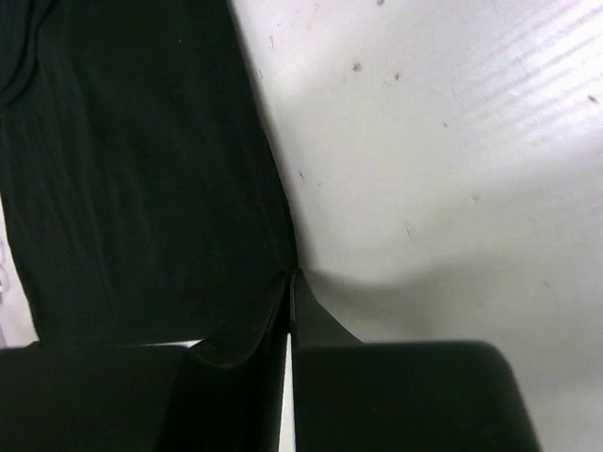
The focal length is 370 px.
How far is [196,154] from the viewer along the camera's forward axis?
0.177 m

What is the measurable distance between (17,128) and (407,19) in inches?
13.88

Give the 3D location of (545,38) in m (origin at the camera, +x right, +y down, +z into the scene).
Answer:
(0.058, -0.046, 0.088)

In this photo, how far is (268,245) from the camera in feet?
0.524

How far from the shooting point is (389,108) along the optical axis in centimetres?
11.6

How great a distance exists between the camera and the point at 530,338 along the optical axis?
0.339 feet

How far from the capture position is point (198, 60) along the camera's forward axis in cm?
16.3

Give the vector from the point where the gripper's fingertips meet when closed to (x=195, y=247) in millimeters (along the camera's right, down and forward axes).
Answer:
(-51, -10, 43)

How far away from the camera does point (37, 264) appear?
1.198ft

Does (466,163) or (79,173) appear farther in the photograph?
(79,173)

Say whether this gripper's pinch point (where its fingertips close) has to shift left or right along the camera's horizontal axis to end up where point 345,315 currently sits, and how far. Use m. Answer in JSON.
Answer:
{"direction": "right", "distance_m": 0.021}

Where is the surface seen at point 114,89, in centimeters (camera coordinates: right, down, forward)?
(-10.7, -7.9, 20.8)

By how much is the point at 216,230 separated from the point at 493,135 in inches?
4.94

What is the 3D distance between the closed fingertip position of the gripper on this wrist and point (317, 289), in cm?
1.2

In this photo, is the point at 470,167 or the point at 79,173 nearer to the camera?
the point at 470,167

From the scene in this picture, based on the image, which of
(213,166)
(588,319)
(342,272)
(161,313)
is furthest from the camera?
(161,313)

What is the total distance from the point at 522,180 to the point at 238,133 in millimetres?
108

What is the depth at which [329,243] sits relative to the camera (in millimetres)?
142

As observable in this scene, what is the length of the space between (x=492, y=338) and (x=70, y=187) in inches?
11.61

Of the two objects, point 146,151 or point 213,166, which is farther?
point 146,151

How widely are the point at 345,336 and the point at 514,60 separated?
3.17 inches

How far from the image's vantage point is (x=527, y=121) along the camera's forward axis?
0.307 ft

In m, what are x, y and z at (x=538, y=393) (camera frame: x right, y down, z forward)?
(0.068, 0.047, 0.105)

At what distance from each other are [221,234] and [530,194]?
0.421 feet

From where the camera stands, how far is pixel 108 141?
225 millimetres

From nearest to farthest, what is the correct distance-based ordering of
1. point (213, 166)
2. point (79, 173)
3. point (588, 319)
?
point (588, 319), point (213, 166), point (79, 173)

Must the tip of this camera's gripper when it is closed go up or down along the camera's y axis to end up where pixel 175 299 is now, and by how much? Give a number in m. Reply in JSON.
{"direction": "down", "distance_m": 0.021}
